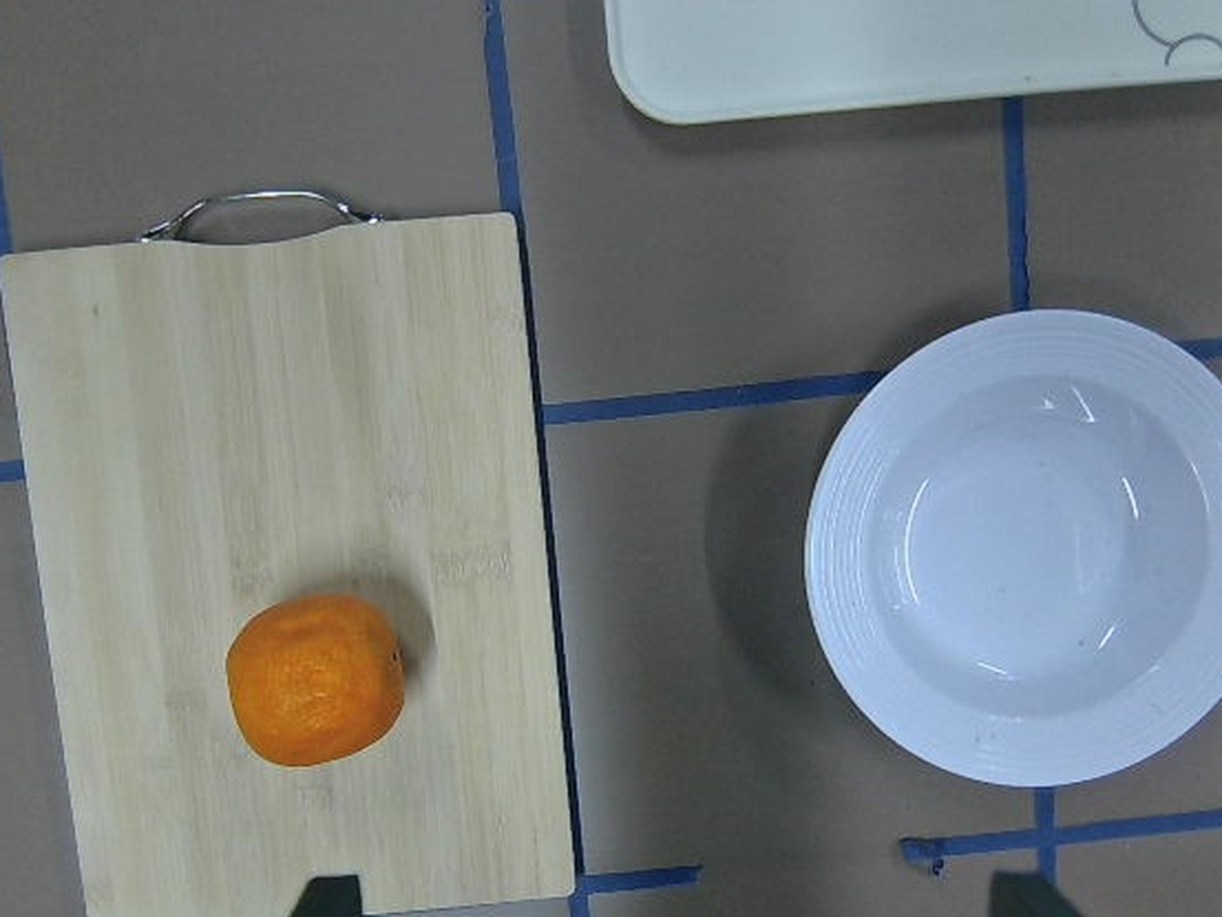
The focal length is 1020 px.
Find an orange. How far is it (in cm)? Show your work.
Location: (317, 679)
Edge pixels: (230, 701), (402, 658)
Apparent size = √((402 − 230)² + (701 − 658)²) = 177 px
Real size ≈ 7.4 cm
Depth = focal length × real size / apparent size = 1020 × 7.4 / 177 = 42.6 cm
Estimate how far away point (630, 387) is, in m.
0.50
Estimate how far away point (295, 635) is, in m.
0.44
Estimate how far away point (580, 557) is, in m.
0.50
